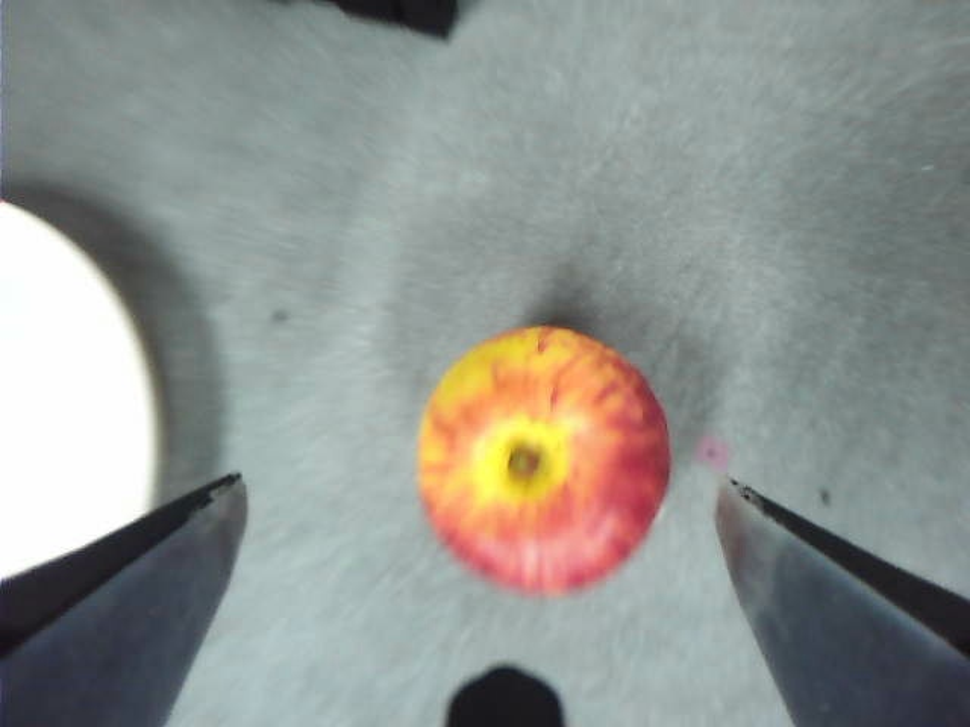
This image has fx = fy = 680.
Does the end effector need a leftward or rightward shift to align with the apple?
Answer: Right
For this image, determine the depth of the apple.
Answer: 17 cm
